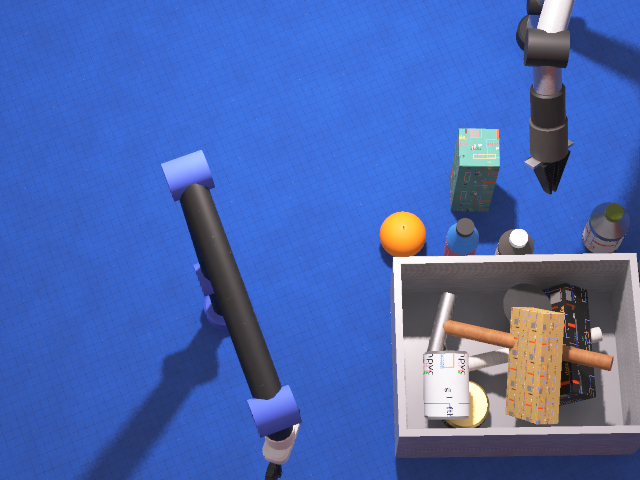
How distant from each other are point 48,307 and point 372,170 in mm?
631

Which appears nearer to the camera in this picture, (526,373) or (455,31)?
(526,373)

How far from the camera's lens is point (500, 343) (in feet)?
7.346

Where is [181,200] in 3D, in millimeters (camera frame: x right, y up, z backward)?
(-191, 54, -1869)

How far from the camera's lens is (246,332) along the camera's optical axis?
183.3cm

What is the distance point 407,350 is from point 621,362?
0.364 meters

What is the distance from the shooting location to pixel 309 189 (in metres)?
2.470

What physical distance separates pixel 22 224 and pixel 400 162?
0.695 meters

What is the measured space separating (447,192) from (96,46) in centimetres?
72.3

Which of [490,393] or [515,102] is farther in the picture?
[515,102]

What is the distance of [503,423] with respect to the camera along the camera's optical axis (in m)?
2.310

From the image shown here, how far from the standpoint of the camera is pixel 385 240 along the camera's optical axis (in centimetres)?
237.2

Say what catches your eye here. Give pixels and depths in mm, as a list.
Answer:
- bottle [461, 239]: 2285 mm

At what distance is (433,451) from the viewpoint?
7.377 ft

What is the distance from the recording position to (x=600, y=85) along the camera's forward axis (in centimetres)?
253.4

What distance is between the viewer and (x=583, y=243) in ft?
7.919

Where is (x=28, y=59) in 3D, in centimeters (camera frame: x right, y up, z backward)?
(-55.2, 34.2, -257.3)
